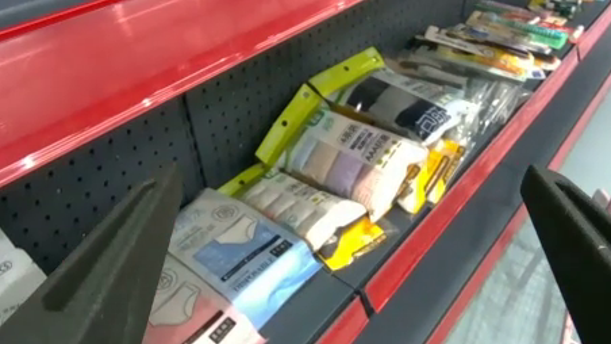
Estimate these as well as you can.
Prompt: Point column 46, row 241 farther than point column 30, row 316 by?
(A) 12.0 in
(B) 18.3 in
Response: B

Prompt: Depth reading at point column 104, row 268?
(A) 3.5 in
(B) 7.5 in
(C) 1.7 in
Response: A

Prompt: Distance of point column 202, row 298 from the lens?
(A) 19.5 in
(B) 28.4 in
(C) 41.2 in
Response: A

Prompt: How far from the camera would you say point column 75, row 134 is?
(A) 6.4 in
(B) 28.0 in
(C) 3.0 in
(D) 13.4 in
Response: A

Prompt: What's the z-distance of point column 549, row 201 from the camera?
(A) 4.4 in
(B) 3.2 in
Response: A

